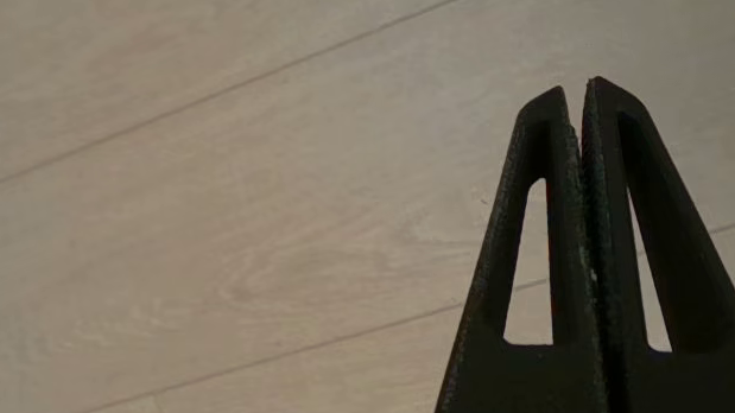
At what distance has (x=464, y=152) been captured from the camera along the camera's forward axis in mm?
537

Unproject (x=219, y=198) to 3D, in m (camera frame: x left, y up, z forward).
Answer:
(0.107, 0.007, 0.613)

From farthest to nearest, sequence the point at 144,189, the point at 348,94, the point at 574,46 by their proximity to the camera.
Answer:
the point at 144,189, the point at 348,94, the point at 574,46

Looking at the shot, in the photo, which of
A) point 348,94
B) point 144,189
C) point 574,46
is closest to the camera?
point 574,46

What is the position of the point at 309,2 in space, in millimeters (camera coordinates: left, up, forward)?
(39, 144, 555)

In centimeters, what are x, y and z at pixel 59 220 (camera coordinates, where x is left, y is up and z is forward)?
(23.8, -0.9, 67.2)

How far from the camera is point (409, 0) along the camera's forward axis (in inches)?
20.83

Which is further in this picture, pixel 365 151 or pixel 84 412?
pixel 84 412

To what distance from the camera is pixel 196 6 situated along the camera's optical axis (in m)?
0.59

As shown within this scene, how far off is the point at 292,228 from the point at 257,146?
66 mm

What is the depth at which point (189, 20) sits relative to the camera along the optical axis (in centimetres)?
59.2

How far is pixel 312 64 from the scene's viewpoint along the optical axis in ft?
1.85

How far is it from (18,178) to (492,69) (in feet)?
1.31

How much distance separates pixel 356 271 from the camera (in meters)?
0.58

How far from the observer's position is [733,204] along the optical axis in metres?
0.47

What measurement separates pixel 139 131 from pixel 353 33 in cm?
18.9

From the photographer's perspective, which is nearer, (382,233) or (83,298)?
(382,233)

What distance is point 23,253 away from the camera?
69.3 cm

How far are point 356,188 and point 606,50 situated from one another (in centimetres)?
20.2

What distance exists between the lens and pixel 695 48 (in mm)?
464

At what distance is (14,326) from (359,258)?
0.32 metres

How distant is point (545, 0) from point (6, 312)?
0.51m

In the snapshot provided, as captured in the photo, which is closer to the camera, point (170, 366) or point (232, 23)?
point (232, 23)
